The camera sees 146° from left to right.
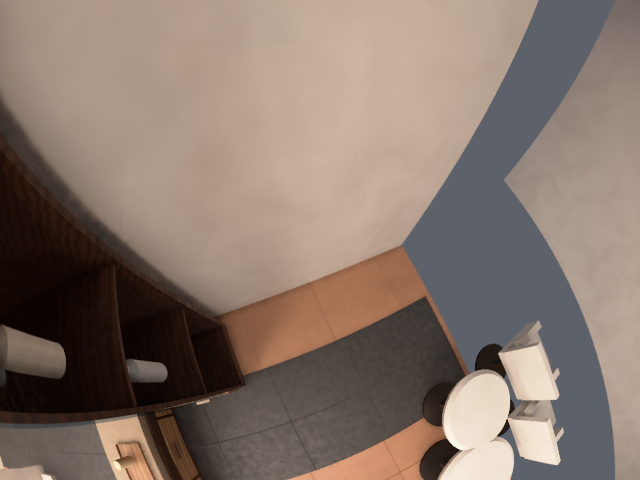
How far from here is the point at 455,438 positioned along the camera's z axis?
3.269ft

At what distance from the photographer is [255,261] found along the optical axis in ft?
4.273

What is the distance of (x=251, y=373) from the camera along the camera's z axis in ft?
5.306

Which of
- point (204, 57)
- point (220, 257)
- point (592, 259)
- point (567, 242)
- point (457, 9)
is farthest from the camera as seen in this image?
point (567, 242)

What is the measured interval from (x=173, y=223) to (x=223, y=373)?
1.237m

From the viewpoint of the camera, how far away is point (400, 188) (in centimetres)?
127.3

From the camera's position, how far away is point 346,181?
102.6cm

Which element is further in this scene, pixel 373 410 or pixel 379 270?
pixel 379 270

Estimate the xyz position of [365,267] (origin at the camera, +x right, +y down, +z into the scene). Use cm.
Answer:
(38.3, 23.2, 208.3)

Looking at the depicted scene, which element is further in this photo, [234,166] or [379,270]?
[379,270]

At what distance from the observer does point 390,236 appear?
1.870 m

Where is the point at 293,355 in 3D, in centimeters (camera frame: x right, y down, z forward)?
(-19.6, 85.3, 171.5)

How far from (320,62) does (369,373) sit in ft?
6.147

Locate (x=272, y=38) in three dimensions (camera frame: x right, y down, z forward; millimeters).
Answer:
(-105, -444, 422)

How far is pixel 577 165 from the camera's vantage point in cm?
164.2

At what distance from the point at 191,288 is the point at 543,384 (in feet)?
7.326

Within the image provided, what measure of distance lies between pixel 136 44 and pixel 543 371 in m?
2.194

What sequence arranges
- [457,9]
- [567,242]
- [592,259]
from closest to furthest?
[457,9] < [592,259] < [567,242]

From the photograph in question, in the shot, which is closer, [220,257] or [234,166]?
[234,166]

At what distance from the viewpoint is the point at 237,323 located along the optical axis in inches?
70.80

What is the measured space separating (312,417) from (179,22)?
2.081 metres

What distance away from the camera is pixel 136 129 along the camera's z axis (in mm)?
451

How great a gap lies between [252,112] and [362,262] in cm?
169.8
